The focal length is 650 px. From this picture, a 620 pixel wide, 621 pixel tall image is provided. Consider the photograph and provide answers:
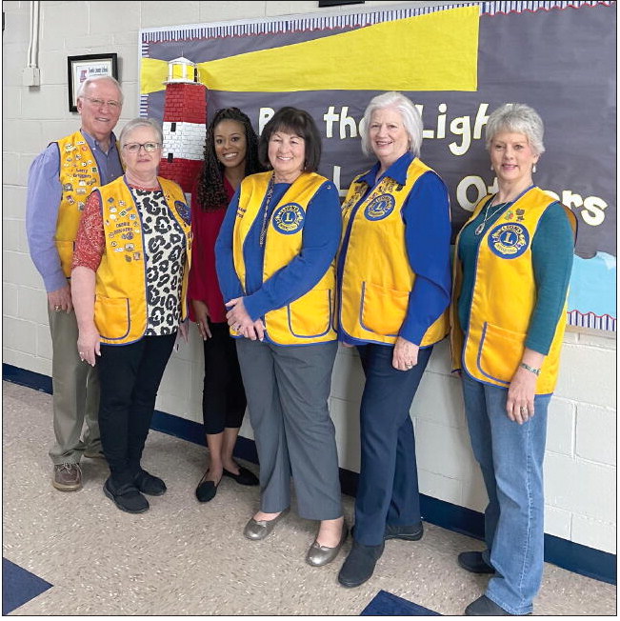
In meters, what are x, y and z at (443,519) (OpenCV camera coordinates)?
(0.50, 0.79, 2.44)

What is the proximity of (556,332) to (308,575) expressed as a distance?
1.11m

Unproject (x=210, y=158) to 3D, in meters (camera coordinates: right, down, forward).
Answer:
(-0.37, -0.57, 2.42)

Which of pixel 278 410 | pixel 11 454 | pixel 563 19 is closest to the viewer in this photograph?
pixel 563 19

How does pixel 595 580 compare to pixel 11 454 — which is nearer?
pixel 595 580

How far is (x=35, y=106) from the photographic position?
3.55m

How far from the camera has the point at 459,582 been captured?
209cm

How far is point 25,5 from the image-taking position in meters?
3.48

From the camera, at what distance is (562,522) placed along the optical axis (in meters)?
2.17

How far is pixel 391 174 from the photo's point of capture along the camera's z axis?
197 cm

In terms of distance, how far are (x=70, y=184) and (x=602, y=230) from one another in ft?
6.26

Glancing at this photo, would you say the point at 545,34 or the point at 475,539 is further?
the point at 475,539

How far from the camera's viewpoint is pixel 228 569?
2.15 m

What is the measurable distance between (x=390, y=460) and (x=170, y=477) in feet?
3.77

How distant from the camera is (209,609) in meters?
1.96

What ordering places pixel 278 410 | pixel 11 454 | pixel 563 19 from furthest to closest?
pixel 11 454 → pixel 278 410 → pixel 563 19

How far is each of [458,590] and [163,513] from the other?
114 cm

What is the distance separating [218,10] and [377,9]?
0.81m

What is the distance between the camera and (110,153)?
2.63 metres

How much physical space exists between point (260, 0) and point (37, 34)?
5.14 ft

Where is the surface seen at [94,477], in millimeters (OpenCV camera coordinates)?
(-927, 720, 2789)

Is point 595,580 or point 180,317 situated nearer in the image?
point 595,580

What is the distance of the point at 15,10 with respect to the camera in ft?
11.6
